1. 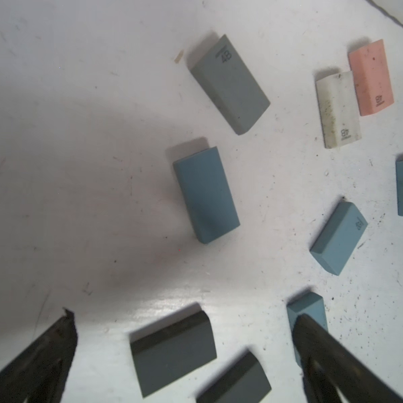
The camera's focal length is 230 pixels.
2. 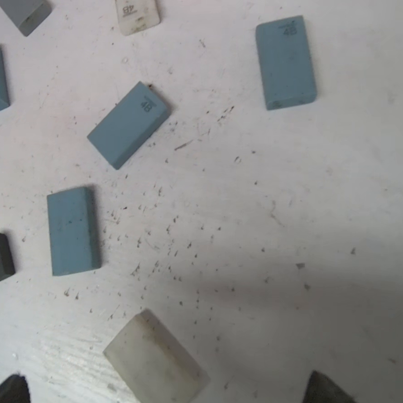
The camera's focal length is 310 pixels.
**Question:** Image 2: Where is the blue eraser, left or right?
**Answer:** right

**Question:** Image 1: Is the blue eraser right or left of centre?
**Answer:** right

